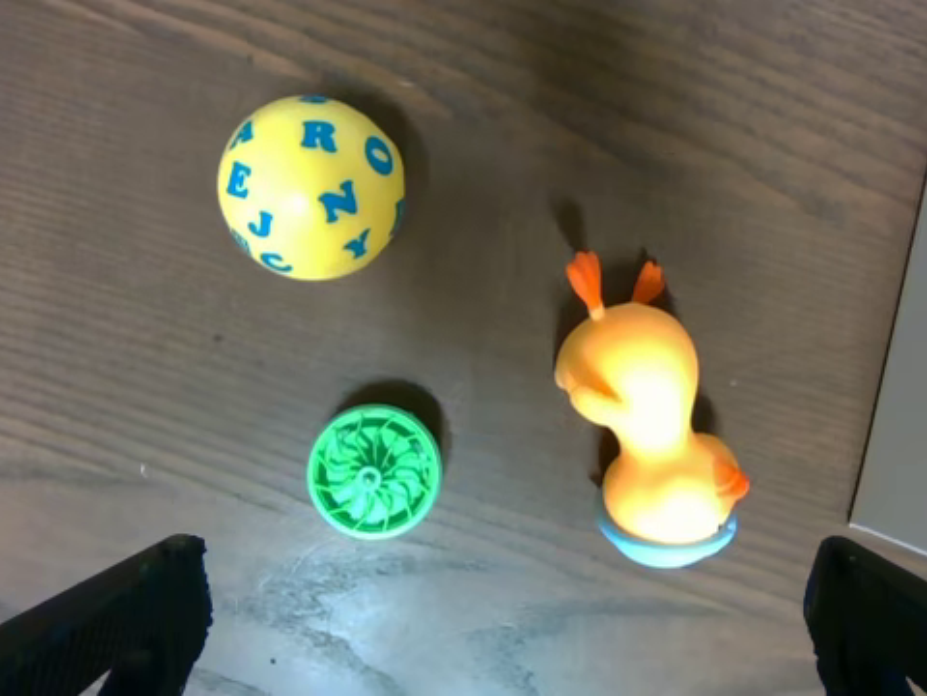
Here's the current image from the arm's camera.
Reading the image from its top edge downward, does the green round toy come after the yellow letter ball?
yes

Does a band rising from the image's bottom edge touch the green round toy before it touches the yellow letter ball?
yes

Would you need to add to the yellow letter ball's x-coordinate to reach the centre's x?
yes

